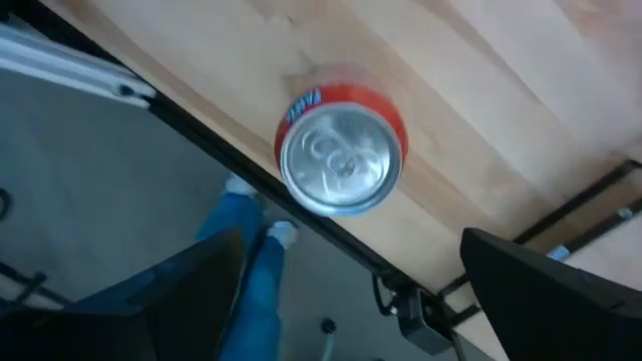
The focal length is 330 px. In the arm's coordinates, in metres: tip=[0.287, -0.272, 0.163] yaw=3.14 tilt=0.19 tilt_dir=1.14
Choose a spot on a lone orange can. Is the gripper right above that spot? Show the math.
Lone orange can: pixel (341, 151)
Where the gripper would land: (354, 172)
Offset right in the image ≈ -0.006 m
Offset up in the image ≈ 0.010 m
Image right, in the arm's axes = (cos(yaw), sin(yaw)) = (cos(3.14), sin(3.14)) = (-1.000, 0.002)
Image up, in the arm's axes = (-sin(yaw), cos(yaw)) = (-0.002, -1.000)
Move = offset right * image right + offset up * image up = -0.006 * (-1.000, 0.002) + 0.010 * (-0.002, -1.000) = (0.006, -0.010) m
New position = tip + move = (0.287, -0.272) + (0.006, -0.010) = (0.293, -0.282) m
Length of the move = sqrt(0.006^2 + (-0.010)^2) = 0.012 m
Lined up (within 0.02 m)? 0.012 < 0.02, so yes
